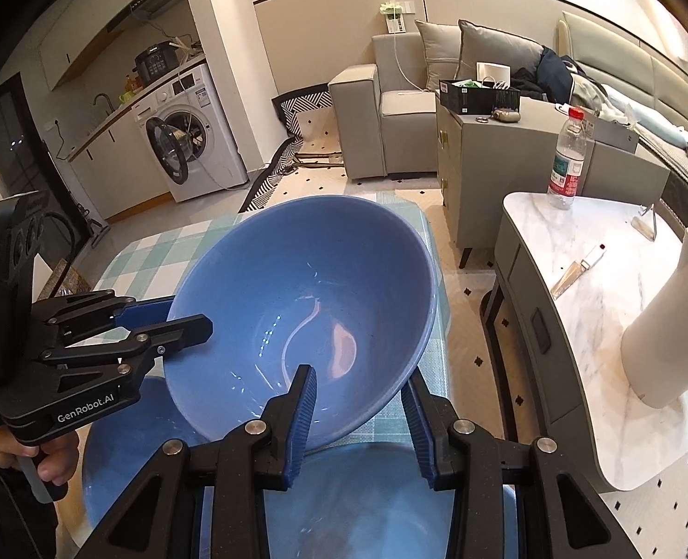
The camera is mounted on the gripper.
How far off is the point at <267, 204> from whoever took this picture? 1.4 m
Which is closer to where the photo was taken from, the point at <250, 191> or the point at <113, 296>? the point at <113, 296>
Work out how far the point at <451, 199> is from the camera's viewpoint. 0.8 m
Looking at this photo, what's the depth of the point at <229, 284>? 0.2 m
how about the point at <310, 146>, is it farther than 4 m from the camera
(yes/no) no
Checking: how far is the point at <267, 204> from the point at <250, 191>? 0.2 m
